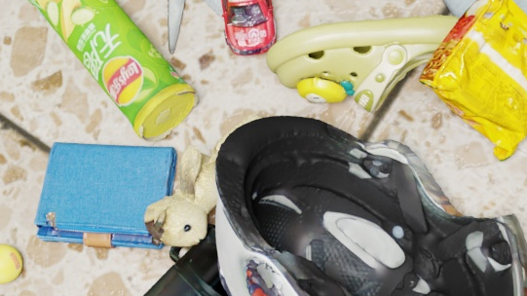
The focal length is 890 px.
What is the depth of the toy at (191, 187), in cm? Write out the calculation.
Edges: (221, 138), (184, 251)
Physical span ≈ 11.1 cm
Apparent span = √((221 − 184)² + (251 − 138)²) = 119 px
Depth = focal length × physical span ÷ apparent span = 890 × 11.1 ÷ 119 = 83.0 cm
